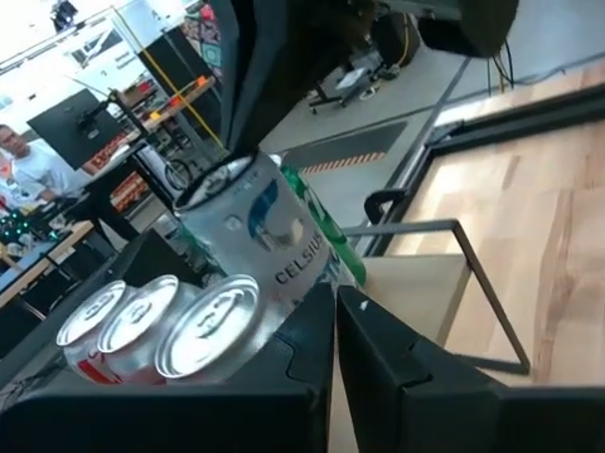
In this image, the depth of the point at 219,254 is roughly 20 centimeters.
Measured from the camera, the point at 333,134 is 373 centimeters away.
When the point at 61,369 and the point at 473,137 are compared by camera distance, the farther is the point at 61,369.
The distance of the point at 473,137 from the point at 333,134 is about 312 centimeters.
Looking through the camera, the point at 1,305 is about 221 centimeters away.
Between the point at 18,193 and the point at 22,373, the one that comes first in depth is the point at 22,373.
A string stretched from the point at 1,305 to the point at 61,369 would measure 51 centimeters.
